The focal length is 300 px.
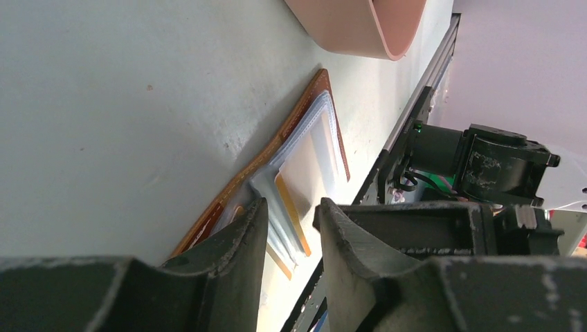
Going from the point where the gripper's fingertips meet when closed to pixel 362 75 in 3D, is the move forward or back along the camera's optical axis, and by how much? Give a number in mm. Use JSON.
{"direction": "forward", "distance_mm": 78}

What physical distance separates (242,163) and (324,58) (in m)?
0.083

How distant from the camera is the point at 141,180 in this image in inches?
3.72

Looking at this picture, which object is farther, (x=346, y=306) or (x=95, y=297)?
(x=346, y=306)

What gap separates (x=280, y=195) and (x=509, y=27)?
59.2 cm

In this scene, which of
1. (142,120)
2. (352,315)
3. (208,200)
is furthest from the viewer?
(208,200)

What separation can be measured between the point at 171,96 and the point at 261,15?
0.174 ft

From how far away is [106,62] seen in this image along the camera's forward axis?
7.7cm

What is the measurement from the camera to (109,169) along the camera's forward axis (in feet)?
0.279

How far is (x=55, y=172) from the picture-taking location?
0.242 feet

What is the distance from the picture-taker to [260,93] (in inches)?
5.22

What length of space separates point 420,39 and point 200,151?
0.341 m

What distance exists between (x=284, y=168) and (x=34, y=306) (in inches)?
4.72

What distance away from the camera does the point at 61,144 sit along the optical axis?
0.074 metres

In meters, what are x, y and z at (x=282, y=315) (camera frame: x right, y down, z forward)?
(-0.009, 0.109, 0.219)

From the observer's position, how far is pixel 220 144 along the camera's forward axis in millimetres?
120

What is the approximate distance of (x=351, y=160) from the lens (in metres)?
0.256

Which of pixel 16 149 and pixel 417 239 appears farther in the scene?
pixel 417 239

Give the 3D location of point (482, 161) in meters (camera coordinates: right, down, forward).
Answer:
(0.207, -0.006, 0.326)

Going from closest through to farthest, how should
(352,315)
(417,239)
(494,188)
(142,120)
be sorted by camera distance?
(352,315)
(142,120)
(417,239)
(494,188)

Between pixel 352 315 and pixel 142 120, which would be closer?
pixel 352 315

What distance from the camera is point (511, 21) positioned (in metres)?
0.509

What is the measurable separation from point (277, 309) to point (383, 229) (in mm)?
103

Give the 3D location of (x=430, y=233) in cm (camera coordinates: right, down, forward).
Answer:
(6.8, 3.3, 14.9)

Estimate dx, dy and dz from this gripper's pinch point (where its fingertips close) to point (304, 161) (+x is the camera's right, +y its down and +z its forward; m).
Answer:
(0.007, -0.021, 0.014)

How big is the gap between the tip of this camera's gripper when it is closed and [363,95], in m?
0.132

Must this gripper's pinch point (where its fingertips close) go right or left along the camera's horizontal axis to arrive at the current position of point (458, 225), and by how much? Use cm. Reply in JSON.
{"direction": "right", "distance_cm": 8.2}
